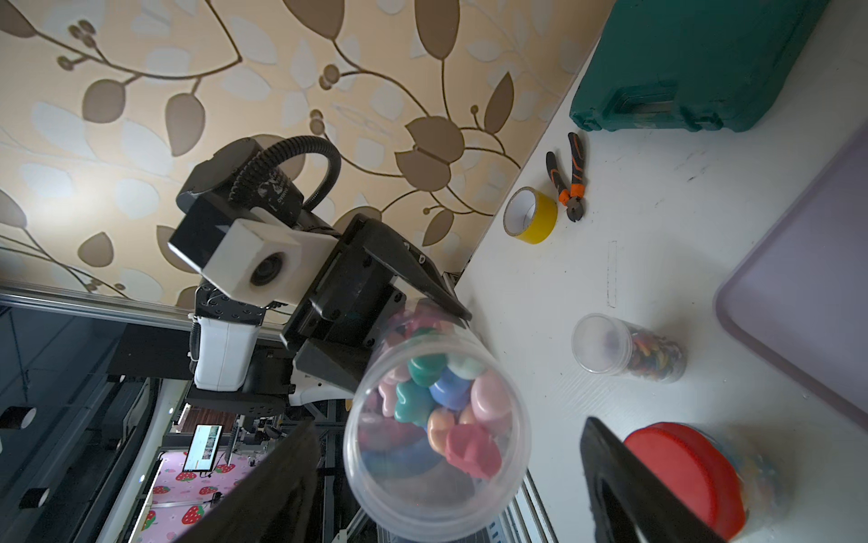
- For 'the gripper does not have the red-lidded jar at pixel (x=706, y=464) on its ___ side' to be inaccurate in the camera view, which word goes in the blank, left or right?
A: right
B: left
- A: right
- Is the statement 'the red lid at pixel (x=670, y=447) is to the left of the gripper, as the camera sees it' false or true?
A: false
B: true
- A: false
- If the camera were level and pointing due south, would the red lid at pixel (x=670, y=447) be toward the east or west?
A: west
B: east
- A: west
